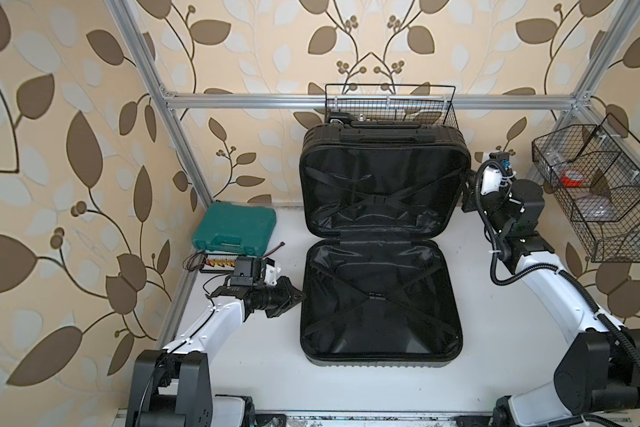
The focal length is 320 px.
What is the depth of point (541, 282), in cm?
54.8
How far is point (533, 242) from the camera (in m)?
0.616
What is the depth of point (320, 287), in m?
0.998
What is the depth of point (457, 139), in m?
0.750
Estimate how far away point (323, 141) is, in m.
0.743
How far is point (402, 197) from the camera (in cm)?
87.7
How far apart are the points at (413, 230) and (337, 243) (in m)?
0.247
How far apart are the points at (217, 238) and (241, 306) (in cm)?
54.0
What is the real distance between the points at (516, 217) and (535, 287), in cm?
13.7
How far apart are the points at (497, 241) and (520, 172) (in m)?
0.646
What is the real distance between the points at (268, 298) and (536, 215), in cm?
58.9
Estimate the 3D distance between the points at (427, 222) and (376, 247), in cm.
18.2
